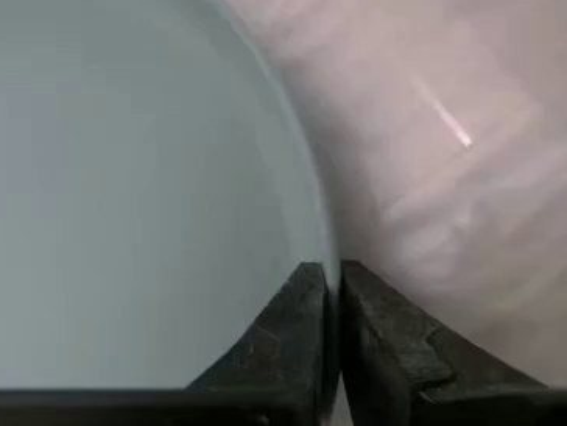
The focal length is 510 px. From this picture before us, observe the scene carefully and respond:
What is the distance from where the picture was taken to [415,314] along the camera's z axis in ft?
0.26

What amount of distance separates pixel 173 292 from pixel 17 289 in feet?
0.16

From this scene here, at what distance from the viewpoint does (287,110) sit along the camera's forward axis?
4.49 inches

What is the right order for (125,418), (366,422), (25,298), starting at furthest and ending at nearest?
1. (25,298)
2. (366,422)
3. (125,418)

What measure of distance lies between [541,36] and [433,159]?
0.104 feet

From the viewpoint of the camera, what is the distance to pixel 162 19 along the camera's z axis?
0.13 metres

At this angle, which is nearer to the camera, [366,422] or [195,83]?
[366,422]

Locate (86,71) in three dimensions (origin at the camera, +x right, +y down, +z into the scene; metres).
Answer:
(-0.054, -0.039, 0.137)

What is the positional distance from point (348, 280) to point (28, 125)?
0.10 meters

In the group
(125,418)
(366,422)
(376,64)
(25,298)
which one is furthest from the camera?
(25,298)

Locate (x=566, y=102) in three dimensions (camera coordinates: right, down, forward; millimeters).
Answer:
(55, -21, 96)

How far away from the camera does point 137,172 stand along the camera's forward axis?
0.432 feet

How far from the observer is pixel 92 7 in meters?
0.14

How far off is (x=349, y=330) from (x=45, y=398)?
60 mm

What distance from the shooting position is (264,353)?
6.6 cm

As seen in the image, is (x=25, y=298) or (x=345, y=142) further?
(x=25, y=298)

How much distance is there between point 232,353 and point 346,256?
52 millimetres

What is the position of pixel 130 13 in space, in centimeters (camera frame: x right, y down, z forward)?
(-4.1, -5.3, 13.3)

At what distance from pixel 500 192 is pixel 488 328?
27 millimetres

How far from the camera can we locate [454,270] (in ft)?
0.34

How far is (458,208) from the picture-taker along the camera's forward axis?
10.3cm

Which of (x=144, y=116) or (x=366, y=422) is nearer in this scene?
(x=366, y=422)

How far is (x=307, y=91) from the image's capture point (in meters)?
0.12
